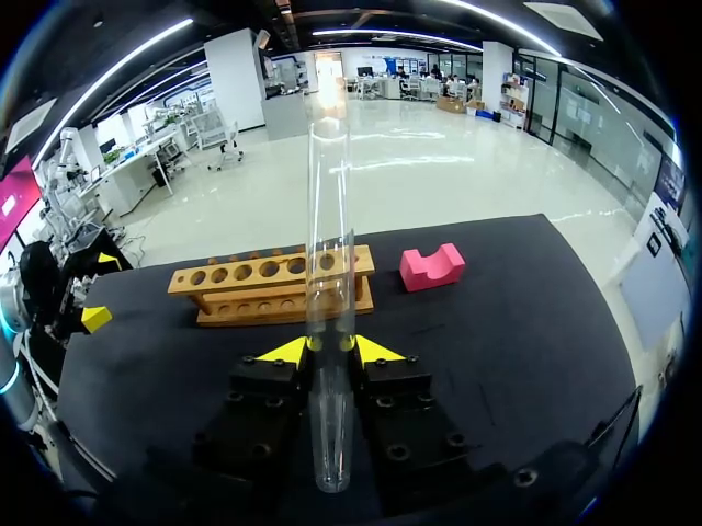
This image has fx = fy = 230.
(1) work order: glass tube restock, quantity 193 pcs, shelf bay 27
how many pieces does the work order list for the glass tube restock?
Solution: 193 pcs
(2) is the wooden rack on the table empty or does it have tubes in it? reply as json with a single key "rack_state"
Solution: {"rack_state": "empty"}
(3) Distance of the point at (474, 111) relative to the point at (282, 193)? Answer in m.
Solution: About 5.34 m
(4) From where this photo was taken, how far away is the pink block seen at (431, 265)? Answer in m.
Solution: About 0.29 m
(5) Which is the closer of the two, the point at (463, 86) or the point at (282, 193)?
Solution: The point at (282, 193)
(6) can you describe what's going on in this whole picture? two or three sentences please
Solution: a gripper with yellow fingertips is holding a clear tube upright over a table with a dark cover. a wooden rack with round holes and a pink block with a curved notch sit on the table. behind it is a bright, open office or lab with a shiny floor, desks, chairs and glass walls.
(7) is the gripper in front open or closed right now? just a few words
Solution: closed on a clear tube
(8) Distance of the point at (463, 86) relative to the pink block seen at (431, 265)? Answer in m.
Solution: About 6.63 m
